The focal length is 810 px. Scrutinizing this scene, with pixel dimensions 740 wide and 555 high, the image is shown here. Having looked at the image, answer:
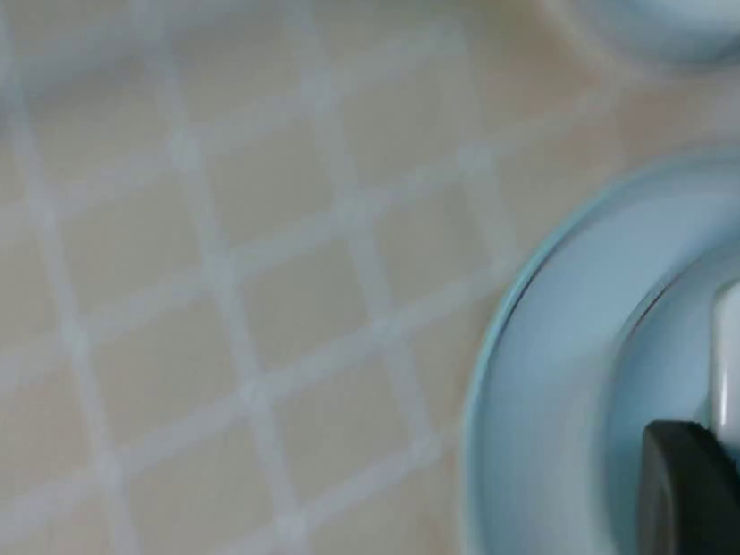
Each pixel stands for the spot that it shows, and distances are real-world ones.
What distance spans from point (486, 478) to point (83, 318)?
142 millimetres

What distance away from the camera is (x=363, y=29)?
0.971 feet

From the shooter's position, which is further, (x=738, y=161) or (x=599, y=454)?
(x=738, y=161)

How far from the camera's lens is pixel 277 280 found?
0.928ft

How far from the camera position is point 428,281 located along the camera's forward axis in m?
0.286

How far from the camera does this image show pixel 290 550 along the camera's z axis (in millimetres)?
264

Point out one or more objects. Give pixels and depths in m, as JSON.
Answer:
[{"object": "plate", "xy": [529, 441], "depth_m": 0.265}]

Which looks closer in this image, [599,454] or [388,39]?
[599,454]

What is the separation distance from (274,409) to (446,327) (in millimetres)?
65

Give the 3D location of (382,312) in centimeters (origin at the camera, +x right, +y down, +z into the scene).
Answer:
(0.4, 1.2, 28.3)

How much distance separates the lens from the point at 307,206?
287 mm

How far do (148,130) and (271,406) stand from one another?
10.4 cm

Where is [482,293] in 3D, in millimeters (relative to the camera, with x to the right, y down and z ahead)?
(40, 6, 286)

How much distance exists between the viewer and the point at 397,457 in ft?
0.894

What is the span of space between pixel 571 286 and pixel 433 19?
4.40 inches

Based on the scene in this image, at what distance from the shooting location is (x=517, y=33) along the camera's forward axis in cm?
30.0

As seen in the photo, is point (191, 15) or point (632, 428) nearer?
point (632, 428)

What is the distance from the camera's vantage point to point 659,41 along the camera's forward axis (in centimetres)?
25.6
